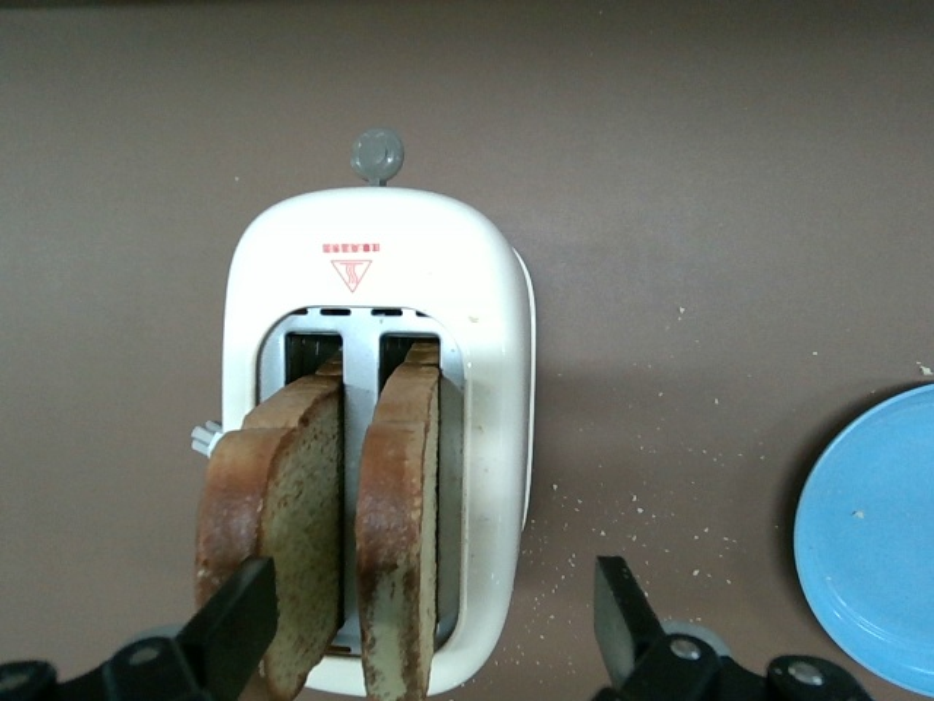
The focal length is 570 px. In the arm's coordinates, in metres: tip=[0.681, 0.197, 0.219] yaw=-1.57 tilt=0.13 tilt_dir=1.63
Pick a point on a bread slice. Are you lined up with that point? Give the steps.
Bread slice: at (397, 492)
Spot straight below the gripper: (468, 496)
Gap right in the image ~ -0.009 m
Gap up in the image ~ 0.025 m
Image right, in the arm's axes = (cos(yaw), sin(yaw)) = (cos(-1.57), sin(-1.57)) = (0.001, -1.000)
Image up, in the arm's axes = (-sin(yaw), cos(yaw)) = (1.000, 0.001)
Move = gap right * image right + gap up * image up = -0.009 * (0.001, -1.000) + 0.025 * (1.000, 0.001) = (0.025, 0.009) m
Goal = tip + move = (0.681, 0.197) + (0.025, 0.009) = (0.706, 0.206) m
Distance to move = sqrt(0.025**2 + 0.009**2) = 0.027 m
Lined up (within 0.02 m)? 0.027 >= 0.02, so no
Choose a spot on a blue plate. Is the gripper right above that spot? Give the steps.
Blue plate: at (864, 522)
Spot straight below the gripper: (468, 496)
Gap right in the image ~ 0.233 m
Gap up in the image ~ -0.066 m
Image right, in the arm's axes = (cos(yaw), sin(yaw)) = (cos(-1.57), sin(-1.57)) = (0.001, -1.000)
Image up, in the arm's axes = (-sin(yaw), cos(yaw)) = (1.000, 0.001)
Move = gap right * image right + gap up * image up = 0.233 * (0.001, -1.000) + (-0.066) * (1.000, 0.001) = (-0.066, -0.233) m
Goal = tip + move = (0.681, 0.197) + (-0.066, -0.233) = (0.615, -0.036) m
Distance to move = sqrt((-0.066)**2 + (-0.233)**2) = 0.242 m
Lined up (within 0.02 m)? 0.242 >= 0.02, so no
